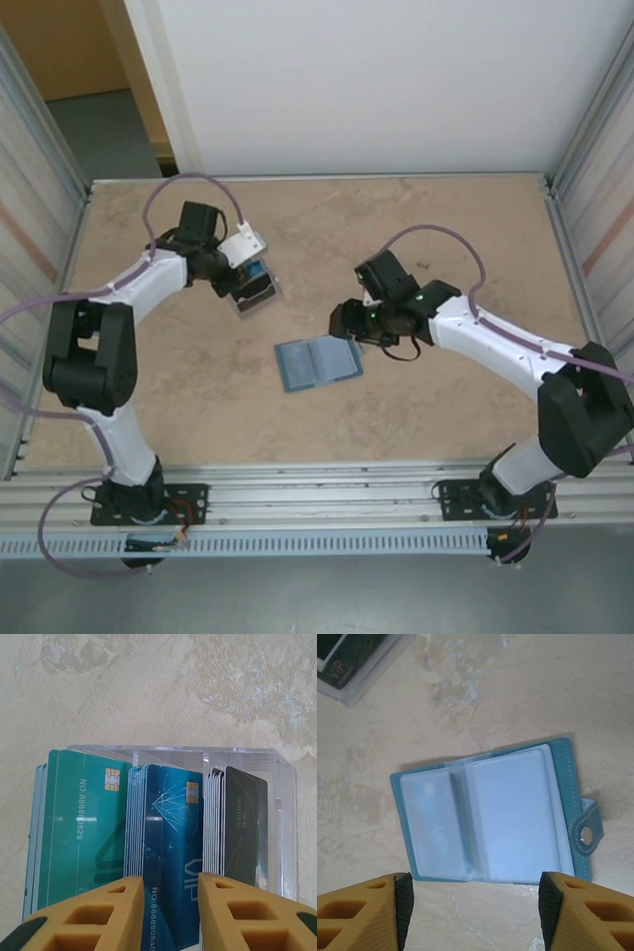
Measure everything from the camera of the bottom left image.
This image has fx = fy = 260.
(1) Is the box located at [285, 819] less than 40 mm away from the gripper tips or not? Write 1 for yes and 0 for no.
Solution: 0
